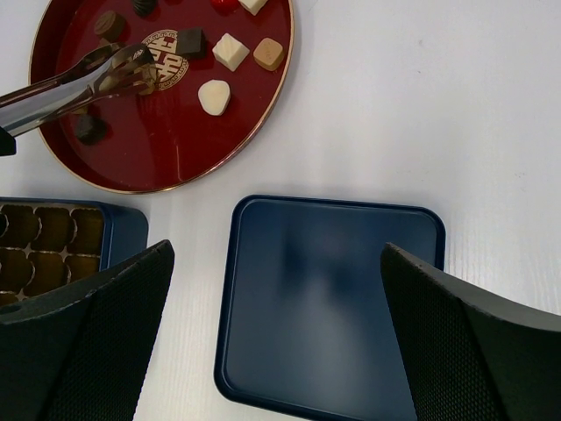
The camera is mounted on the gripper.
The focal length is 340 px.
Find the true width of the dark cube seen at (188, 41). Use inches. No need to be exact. approximately 1 in
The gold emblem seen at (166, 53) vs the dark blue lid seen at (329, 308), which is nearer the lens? the dark blue lid
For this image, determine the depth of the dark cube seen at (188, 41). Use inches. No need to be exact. approximately 14 in
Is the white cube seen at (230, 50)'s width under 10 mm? no
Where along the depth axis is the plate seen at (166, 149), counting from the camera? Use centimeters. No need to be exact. approximately 35 cm
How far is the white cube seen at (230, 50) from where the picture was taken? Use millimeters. approximately 334 mm
